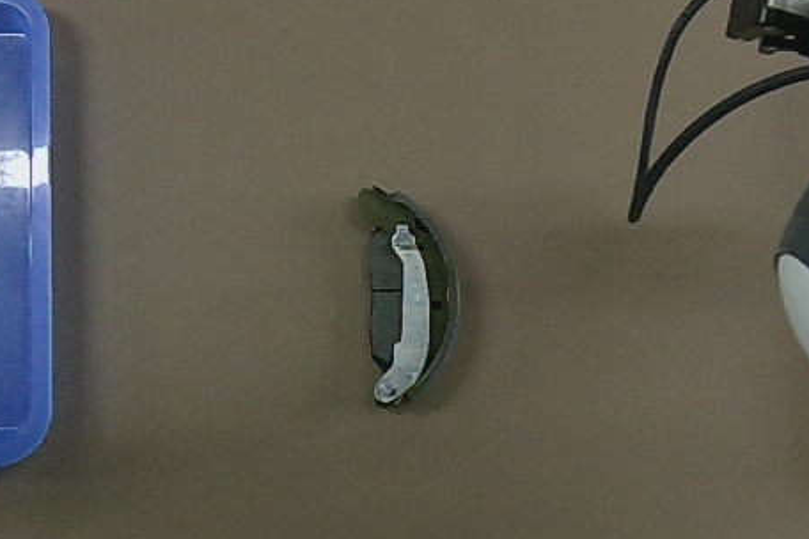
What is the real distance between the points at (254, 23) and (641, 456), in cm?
41.4
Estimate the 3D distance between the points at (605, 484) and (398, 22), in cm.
36.2
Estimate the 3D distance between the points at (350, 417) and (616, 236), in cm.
22.5
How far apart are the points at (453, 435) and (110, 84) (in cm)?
35.4
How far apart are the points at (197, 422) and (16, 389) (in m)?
0.127
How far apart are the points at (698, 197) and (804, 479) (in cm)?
21.0
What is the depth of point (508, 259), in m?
0.857
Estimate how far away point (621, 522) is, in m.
0.838
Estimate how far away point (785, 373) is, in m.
0.849
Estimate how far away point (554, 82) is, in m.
0.877
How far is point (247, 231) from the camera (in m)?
0.861
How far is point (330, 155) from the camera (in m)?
0.869
